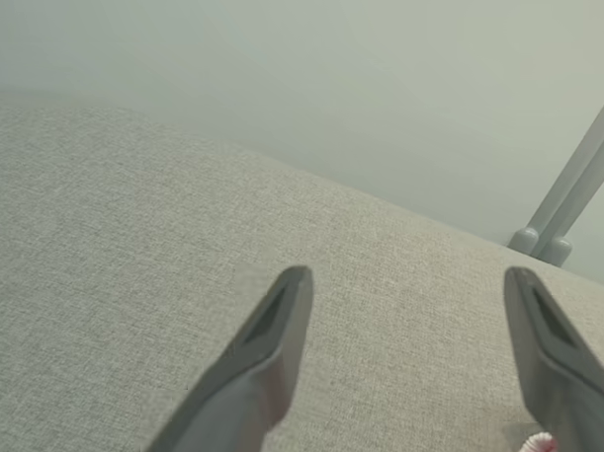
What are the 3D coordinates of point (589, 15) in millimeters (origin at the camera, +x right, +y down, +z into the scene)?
(350, -262, 550)

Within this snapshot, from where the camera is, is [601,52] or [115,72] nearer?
[601,52]

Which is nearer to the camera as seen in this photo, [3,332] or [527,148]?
[3,332]

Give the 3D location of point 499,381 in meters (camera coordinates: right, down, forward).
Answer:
(0.117, 0.093, 0.267)

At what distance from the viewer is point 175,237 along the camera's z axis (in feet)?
1.009

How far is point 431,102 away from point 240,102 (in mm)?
267

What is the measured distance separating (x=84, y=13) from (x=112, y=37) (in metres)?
0.041

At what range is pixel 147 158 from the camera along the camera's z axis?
377mm

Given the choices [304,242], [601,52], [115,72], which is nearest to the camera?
[304,242]

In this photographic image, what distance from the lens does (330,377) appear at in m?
0.245

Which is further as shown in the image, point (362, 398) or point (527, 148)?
point (527, 148)

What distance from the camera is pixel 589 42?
56.5cm

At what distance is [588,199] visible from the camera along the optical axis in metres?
0.673

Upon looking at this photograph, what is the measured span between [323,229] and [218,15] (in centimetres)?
42.6

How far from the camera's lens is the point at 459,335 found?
0.954 feet

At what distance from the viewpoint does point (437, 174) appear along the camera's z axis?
2.314 ft

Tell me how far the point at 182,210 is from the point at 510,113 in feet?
1.619

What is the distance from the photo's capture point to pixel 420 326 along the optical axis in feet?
0.952

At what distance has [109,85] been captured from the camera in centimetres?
74.5

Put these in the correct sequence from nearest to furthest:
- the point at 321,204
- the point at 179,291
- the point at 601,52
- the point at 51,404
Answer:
1. the point at 51,404
2. the point at 179,291
3. the point at 321,204
4. the point at 601,52

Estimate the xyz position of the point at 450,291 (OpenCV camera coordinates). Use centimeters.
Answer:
(10.4, 4.6, 32.6)

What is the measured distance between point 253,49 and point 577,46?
41.9 centimetres
